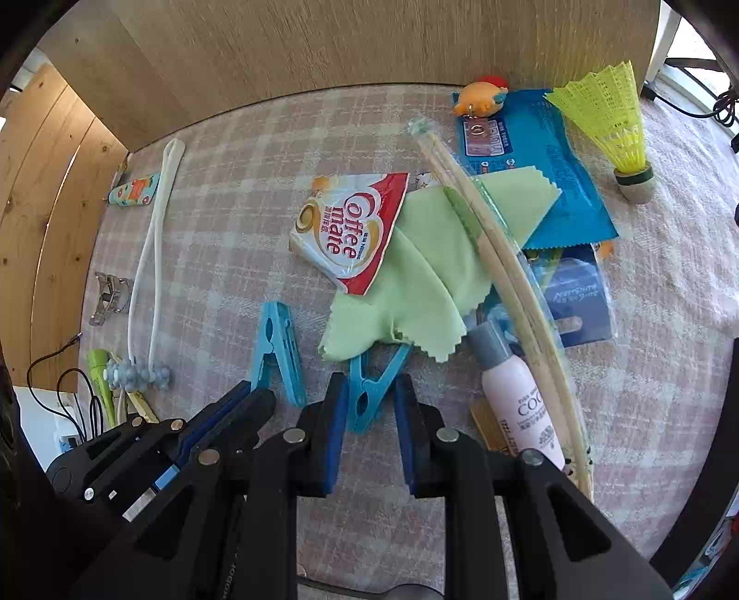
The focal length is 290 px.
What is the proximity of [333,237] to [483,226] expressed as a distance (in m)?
0.072

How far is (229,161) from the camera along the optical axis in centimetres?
17.9

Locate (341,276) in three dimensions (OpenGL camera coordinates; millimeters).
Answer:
(-14, 14, -129)

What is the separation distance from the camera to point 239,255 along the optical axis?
16.1 centimetres

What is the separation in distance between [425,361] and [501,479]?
0.068m

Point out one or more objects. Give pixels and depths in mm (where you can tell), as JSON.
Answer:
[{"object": "wooden back panel", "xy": [324, 51]}, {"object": "green wiping cloth", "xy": [416, 273], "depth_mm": 117}]

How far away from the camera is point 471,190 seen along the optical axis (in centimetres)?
9.6

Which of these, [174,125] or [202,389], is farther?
[174,125]

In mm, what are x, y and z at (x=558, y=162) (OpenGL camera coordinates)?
(89, 68, -99)

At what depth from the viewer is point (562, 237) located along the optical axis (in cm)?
8.9

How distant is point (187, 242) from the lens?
17.8 cm

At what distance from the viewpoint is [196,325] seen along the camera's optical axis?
6.50 inches

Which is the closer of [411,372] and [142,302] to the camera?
[411,372]

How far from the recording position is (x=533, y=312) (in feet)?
0.301

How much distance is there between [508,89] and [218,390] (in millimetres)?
264

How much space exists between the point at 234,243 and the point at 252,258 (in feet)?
0.070

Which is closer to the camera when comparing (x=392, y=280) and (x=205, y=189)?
(x=392, y=280)

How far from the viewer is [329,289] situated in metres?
0.142
